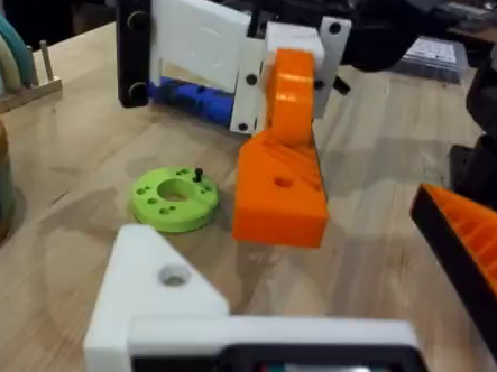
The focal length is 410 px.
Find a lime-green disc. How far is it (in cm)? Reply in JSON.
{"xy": [174, 202], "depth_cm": 40.0}
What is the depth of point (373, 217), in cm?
43.8
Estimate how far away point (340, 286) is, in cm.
35.9
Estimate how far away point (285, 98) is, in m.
0.200
